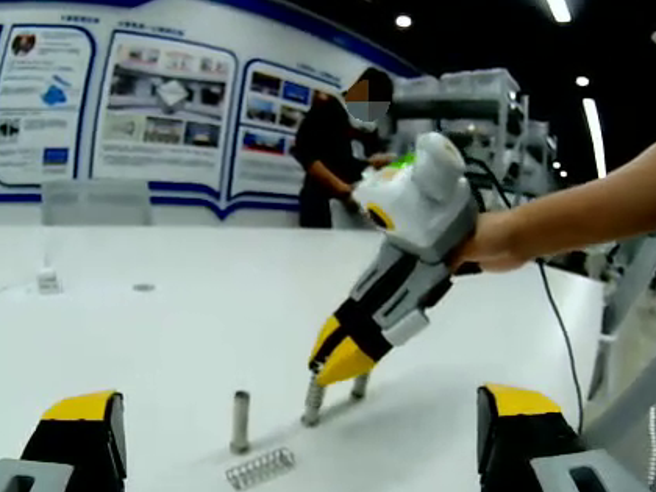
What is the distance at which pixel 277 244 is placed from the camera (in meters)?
1.024

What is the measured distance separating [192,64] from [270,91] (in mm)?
655

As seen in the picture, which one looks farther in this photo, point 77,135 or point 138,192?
point 77,135

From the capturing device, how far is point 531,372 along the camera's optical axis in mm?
392

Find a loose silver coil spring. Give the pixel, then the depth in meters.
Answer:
(258, 467), 0.201 meters

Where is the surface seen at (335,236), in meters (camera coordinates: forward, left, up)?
(1.339, -0.029, 0.038)

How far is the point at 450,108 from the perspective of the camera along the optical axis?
2523 millimetres

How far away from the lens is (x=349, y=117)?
1660 millimetres

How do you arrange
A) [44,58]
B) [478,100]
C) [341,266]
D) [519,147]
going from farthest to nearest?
[519,147], [478,100], [44,58], [341,266]

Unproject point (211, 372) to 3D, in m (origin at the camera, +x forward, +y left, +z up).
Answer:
(0.321, 0.122, -0.137)

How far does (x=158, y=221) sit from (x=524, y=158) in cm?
298.5

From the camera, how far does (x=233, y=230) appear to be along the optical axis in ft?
3.801

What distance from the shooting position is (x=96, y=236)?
0.766 m

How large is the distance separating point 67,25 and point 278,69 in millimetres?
1651

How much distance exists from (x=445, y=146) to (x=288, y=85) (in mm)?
2560

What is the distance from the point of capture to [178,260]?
2.273ft

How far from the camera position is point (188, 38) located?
1.826 m

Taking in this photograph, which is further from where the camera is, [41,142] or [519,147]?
[519,147]

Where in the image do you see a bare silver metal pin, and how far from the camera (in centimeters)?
[241,420], 21.4 centimeters
